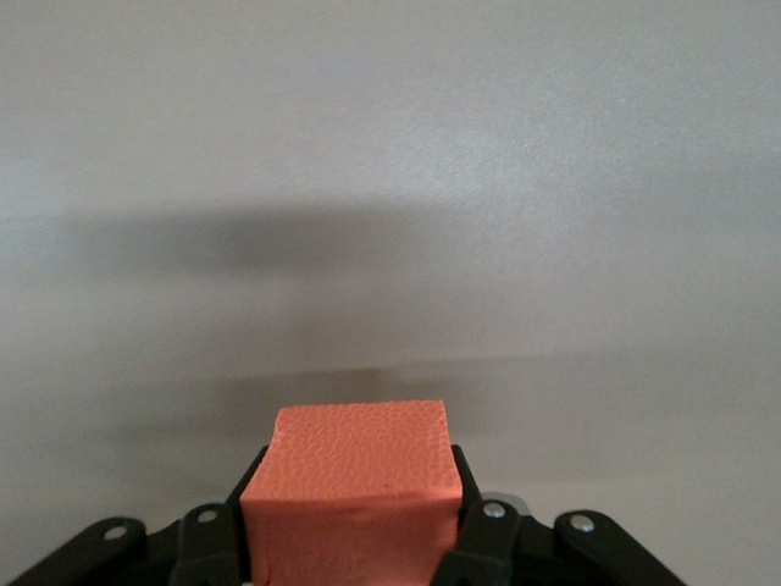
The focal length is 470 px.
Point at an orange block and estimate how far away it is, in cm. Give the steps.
Location: (350, 499)
Opposite edges: (243, 493), (460, 493)
Apparent size = 460 - 243 = 217 px
Real size ~ 5.6 cm
Depth = focal length * real size / apparent size = 470 * 5.6 / 217 = 12.1 cm
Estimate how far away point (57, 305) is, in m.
0.218
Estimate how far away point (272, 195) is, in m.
0.210
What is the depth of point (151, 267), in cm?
21.6
